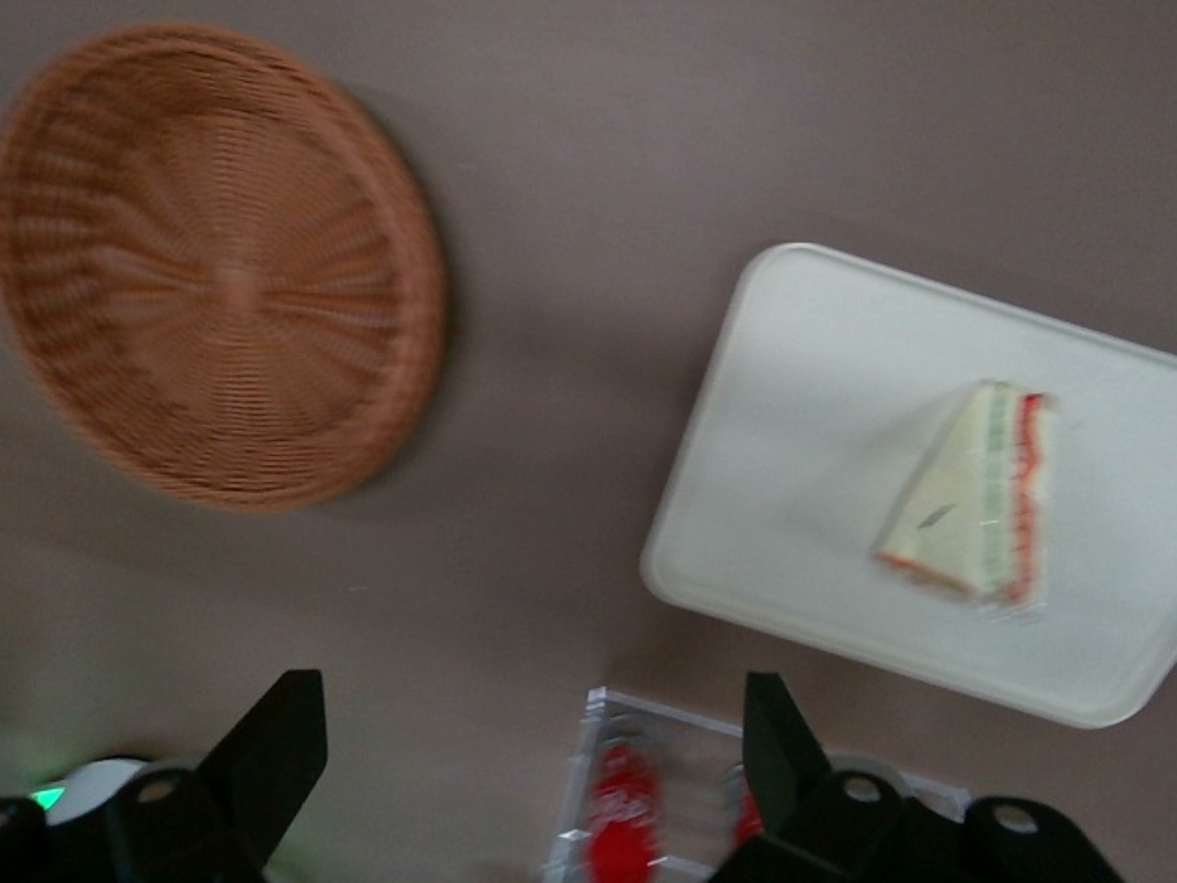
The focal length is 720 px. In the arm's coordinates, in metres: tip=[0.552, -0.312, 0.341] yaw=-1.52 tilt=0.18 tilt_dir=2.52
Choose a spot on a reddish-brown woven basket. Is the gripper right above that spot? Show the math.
Reddish-brown woven basket: at (223, 276)
Spot straight below the gripper: (629, 376)
Offset right in the image ≈ -0.272 m
Offset up in the image ≈ 0.067 m
Image right, in the arm's axes = (cos(yaw), sin(yaw)) = (cos(-1.52), sin(-1.52)) = (0.051, -0.999)
Image up, in the arm's axes = (-sin(yaw), cos(yaw)) = (0.999, 0.051)
Move = offset right × image right + offset up × image up = -0.272 × (0.051, -0.999) + 0.067 × (0.999, 0.051) = (0.053, 0.275) m
Target = tip + move = (0.552, -0.312) + (0.053, 0.275) = (0.605, -0.037) m
Length of the move = √(0.053² + 0.275²) = 0.280 m
Lined up (within 0.02 m)? 0.280 ≥ 0.02, so no
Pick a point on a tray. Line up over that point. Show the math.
Tray: at (848, 357)
Spot straight below the gripper: (629, 376)
Offset right in the image ≈ 0.143 m
Offset up in the image ≈ 0.015 m
Image right, in the arm's axes = (cos(yaw), sin(yaw)) = (cos(-1.52), sin(-1.52)) = (0.051, -0.999)
Image up, in the arm's axes = (-sin(yaw), cos(yaw)) = (0.999, 0.051)
Move = offset right × image right + offset up × image up = 0.143 × (0.051, -0.999) + 0.015 × (0.999, 0.051) = (0.022, -0.142) m
Target = tip + move = (0.552, -0.312) + (0.022, -0.142) = (0.574, -0.454) m
Length of the move = √(0.022² + (-0.142)²) = 0.144 m
Already lined up (within 0.02 m)? 0.144 ≥ 0.02, so no
